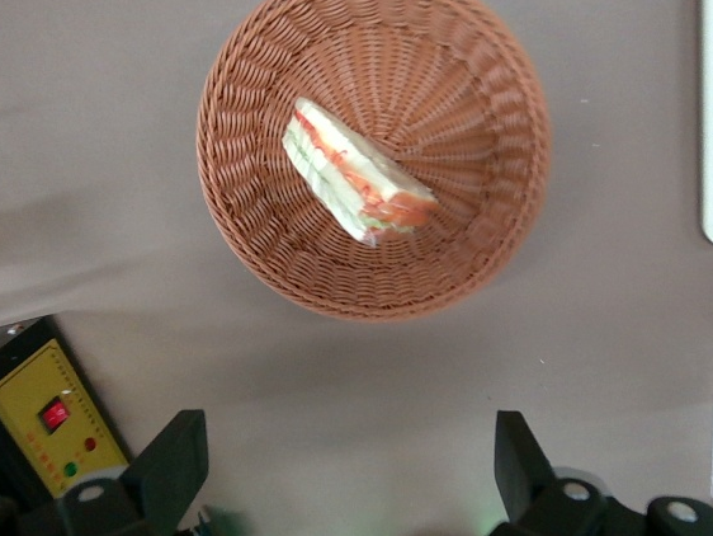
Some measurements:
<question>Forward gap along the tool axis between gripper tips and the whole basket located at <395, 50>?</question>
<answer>About 29.1cm.</answer>
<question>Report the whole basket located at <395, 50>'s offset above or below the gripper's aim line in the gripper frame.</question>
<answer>Up by 18.7cm.</answer>
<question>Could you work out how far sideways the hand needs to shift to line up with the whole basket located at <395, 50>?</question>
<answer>Right by 1.7cm.</answer>
